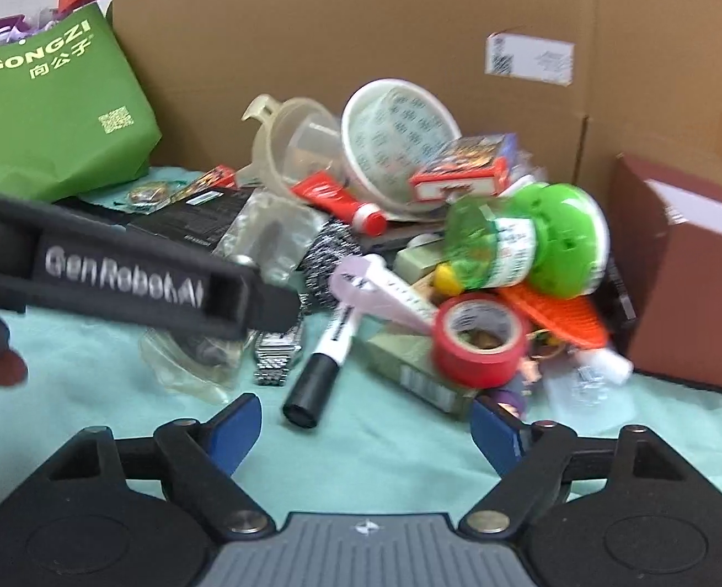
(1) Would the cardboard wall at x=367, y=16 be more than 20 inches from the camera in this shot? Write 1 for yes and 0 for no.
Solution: 0
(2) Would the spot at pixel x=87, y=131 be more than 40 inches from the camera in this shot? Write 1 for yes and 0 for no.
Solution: 0
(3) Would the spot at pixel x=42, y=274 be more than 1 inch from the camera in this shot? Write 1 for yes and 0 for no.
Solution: 1
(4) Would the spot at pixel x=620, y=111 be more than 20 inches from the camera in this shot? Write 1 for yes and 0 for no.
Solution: 0
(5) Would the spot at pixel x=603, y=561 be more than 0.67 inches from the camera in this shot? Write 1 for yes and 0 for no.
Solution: 1
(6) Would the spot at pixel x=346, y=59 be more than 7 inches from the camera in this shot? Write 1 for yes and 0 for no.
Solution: 1
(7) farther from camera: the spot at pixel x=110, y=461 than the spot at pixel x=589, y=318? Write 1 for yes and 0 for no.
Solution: 0
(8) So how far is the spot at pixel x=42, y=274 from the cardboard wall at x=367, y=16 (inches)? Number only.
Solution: 15.8
